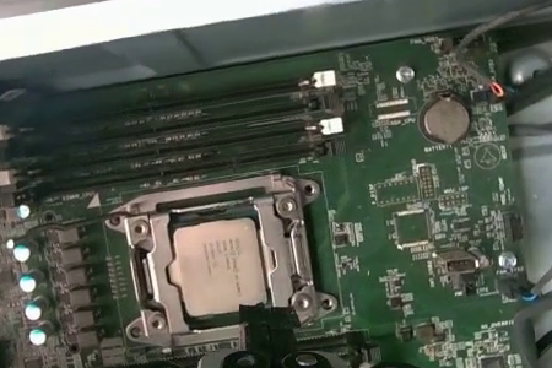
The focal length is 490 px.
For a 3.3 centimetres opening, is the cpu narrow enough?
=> No.
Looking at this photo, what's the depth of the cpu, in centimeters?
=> 22.8
